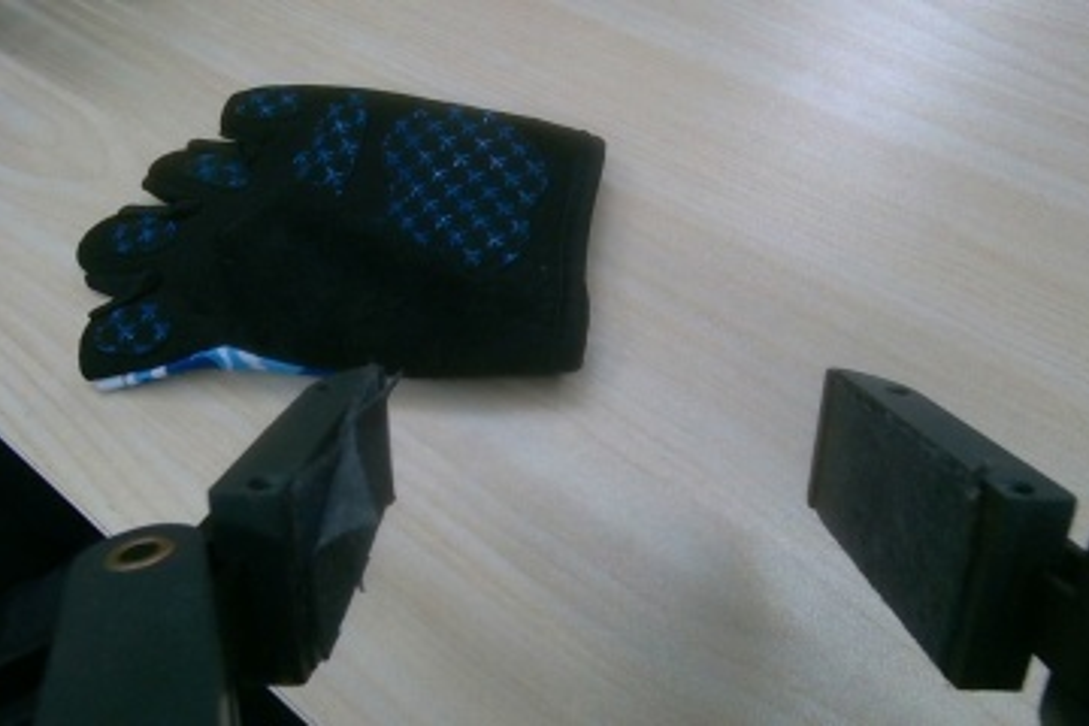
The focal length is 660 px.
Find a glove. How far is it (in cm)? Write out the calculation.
Location: (358, 228)
Endpoints: (86, 233), (588, 229)
Span in pixels = sqrt((588 - 86)**2 + (233 - 229)**2) = 502 px
Real span ~ 12.6 cm
Depth = focal length * real span / span in pixels = 660 * 12.6 / 502 = 16.6 cm
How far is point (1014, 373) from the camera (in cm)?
14.4
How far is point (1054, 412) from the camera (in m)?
0.139
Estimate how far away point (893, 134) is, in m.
0.178
